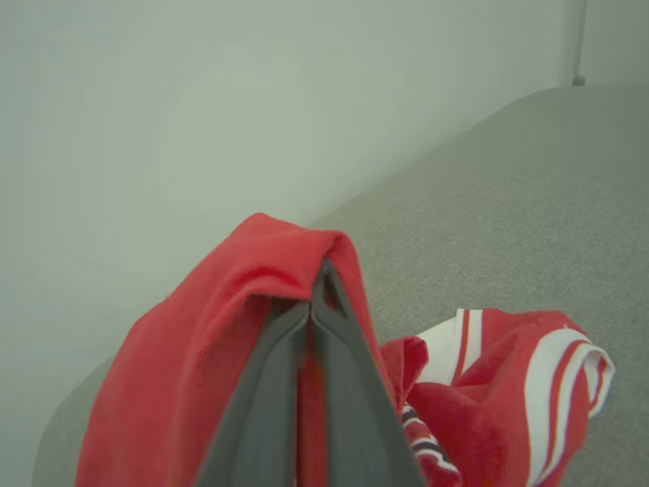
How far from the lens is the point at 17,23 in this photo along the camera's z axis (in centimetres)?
28.3

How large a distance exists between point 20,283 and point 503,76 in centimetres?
96.9

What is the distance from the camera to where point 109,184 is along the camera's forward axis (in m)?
0.403

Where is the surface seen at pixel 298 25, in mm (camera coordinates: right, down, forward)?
(-37, -317, 477)

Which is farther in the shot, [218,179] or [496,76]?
[496,76]

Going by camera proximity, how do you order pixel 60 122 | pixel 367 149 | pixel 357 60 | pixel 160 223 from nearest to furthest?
pixel 60 122 < pixel 160 223 < pixel 357 60 < pixel 367 149

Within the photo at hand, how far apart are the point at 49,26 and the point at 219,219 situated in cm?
29.8

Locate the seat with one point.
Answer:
[574, 203]

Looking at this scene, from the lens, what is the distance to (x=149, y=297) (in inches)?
19.34

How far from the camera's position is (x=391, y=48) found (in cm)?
60.3

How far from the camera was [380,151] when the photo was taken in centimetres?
69.4

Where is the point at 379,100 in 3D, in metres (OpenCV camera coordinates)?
(0.103, -0.268, 0.632)

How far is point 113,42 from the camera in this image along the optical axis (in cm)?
34.2

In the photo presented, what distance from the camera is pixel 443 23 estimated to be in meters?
0.647

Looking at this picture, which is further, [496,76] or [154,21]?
[496,76]

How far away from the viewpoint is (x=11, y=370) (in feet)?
1.331

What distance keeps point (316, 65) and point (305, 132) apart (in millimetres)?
102

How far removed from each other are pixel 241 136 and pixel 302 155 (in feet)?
0.388
